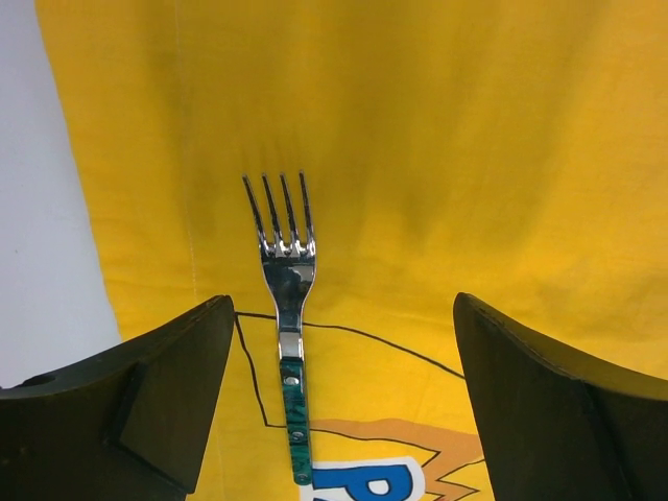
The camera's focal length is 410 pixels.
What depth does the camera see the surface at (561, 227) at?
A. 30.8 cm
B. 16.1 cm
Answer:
B
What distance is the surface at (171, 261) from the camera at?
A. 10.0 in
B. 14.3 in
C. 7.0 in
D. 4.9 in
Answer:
C
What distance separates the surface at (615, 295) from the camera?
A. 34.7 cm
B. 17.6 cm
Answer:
B
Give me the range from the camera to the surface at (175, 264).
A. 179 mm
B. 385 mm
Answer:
A
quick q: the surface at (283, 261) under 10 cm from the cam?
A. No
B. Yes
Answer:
A
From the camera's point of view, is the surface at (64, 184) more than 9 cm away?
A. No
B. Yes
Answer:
B
